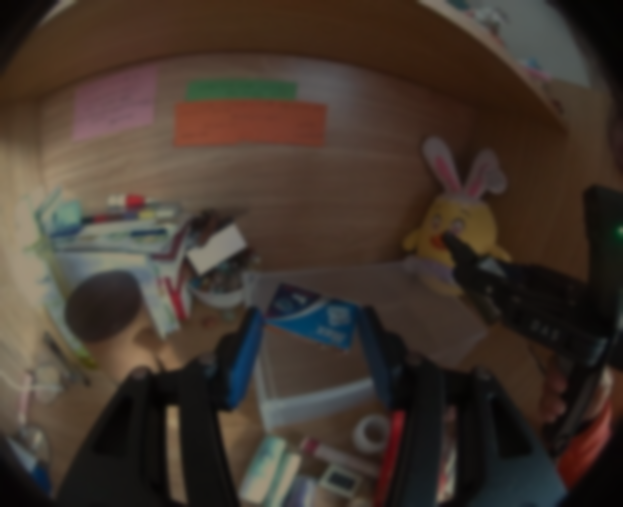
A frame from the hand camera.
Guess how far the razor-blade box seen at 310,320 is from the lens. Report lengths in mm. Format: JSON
{"estimate_mm": 114}

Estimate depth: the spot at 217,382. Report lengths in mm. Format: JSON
{"estimate_mm": 66}

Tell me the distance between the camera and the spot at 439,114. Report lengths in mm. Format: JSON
{"estimate_mm": 332}

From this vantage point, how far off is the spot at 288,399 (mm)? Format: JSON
{"estimate_mm": 149}

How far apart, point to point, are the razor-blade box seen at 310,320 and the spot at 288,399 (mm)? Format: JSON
{"estimate_mm": 82}

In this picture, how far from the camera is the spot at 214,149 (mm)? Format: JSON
{"estimate_mm": 279}

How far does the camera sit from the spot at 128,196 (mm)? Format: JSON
{"estimate_mm": 255}

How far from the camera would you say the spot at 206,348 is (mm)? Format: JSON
{"estimate_mm": 256}

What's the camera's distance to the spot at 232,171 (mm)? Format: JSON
{"estimate_mm": 302}

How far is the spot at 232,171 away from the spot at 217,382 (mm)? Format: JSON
{"estimate_mm": 292}

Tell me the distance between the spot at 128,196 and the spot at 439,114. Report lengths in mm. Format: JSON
{"estimate_mm": 518}

